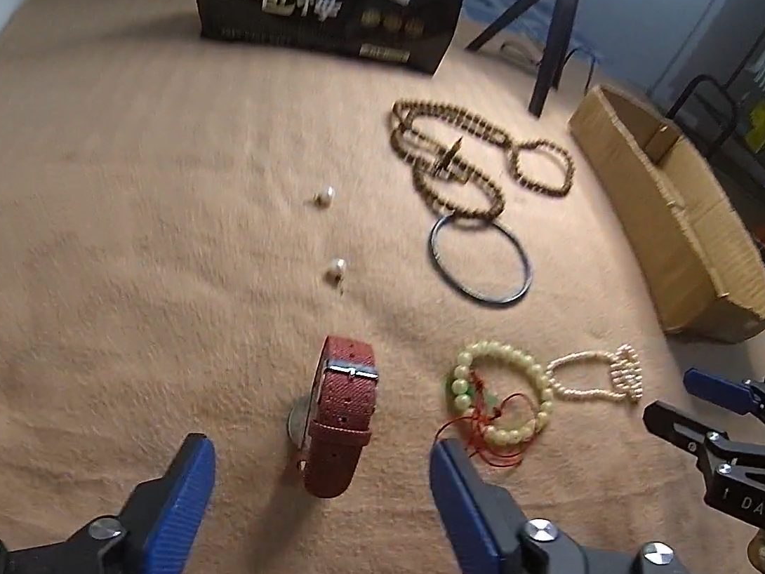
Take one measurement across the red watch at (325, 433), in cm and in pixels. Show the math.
Actual span ≈ 5.8 cm
Edge pixels: (303, 483), (368, 343)
Span in the image = √((368 - 303)² + (483 - 343)²) = 154 px
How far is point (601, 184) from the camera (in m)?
0.33
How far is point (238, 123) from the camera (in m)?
0.27
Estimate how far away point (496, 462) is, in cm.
19.6
